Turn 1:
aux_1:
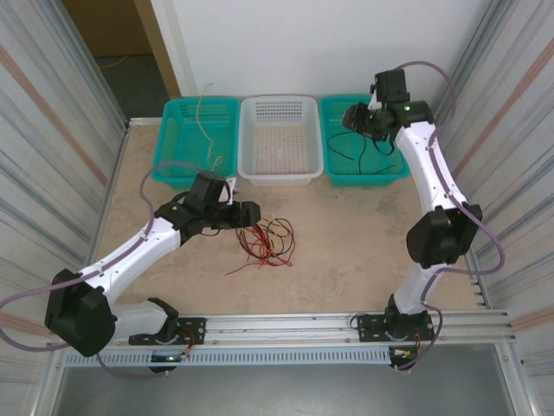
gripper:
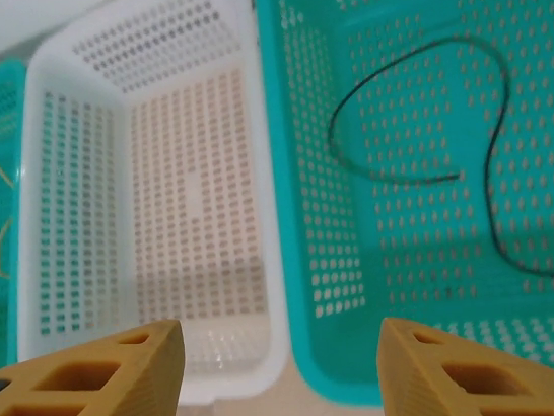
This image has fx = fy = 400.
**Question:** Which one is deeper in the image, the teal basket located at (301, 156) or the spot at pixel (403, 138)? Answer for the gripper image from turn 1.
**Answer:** The spot at pixel (403, 138).

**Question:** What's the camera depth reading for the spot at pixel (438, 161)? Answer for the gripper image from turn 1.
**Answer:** 33.1 centimetres.

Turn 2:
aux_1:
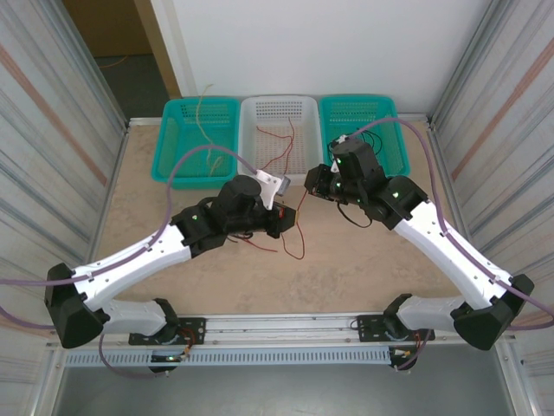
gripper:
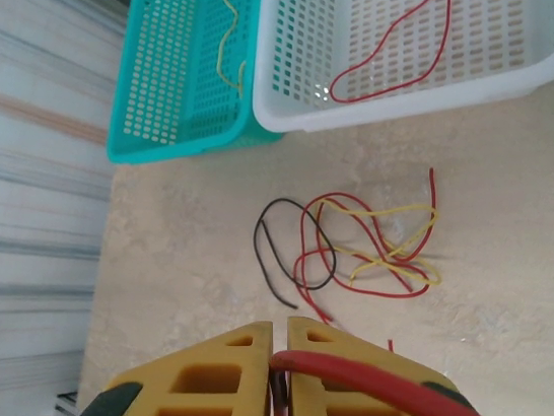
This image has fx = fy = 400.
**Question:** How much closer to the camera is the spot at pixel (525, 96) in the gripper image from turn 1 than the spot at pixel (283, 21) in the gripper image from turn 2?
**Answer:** 9.6 centimetres.

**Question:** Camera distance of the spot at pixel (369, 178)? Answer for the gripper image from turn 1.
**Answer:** 35.3 centimetres.

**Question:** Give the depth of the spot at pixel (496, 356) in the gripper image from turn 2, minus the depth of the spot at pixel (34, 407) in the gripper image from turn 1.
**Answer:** 25.7 centimetres.

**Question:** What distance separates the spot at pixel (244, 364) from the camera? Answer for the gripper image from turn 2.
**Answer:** 7.1 centimetres.

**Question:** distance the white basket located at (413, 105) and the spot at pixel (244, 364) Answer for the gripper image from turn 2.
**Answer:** 25.6 centimetres.

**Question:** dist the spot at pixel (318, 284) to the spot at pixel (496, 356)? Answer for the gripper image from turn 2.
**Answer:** 17.2 centimetres.

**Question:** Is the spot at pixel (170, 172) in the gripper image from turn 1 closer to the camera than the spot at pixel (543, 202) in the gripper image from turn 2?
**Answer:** No.

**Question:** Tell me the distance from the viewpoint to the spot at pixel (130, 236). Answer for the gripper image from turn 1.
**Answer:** 45.4 centimetres.

